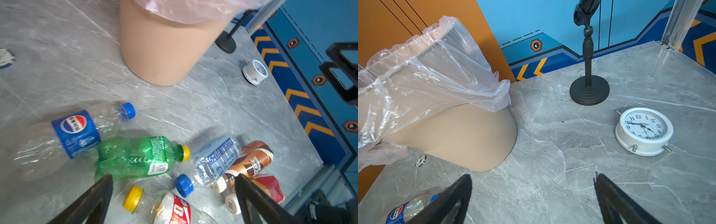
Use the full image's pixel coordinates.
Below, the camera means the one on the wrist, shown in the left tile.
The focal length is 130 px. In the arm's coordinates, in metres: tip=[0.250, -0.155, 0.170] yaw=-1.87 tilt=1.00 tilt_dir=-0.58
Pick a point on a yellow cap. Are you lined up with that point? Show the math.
Yellow cap: pixel (133, 199)
Going straight down, the gripper lands at: (137, 180)
Offset right in the picture ≈ -0.011 m
Offset up in the picture ≈ -0.021 m
Picture right, in the arm's axes = (cos(yaw), sin(yaw)) = (cos(-1.87), sin(-1.87)) = (-0.295, -0.956)
Picture up, in the arm's axes = (-sin(yaw), cos(yaw)) = (0.956, -0.295)
Move = offset right × picture right + offset up × picture up = -0.011 × (-0.295, -0.956) + (-0.021) × (0.956, -0.295) = (-0.017, 0.017) m
New position = tip + move = (0.250, -0.155) + (-0.017, 0.017) = (0.233, -0.138) m
Length of the move = √((-0.017)² + 0.017²) = 0.024 m
Lined up (within 0.02 m)? 0.024 ≥ 0.02, so no
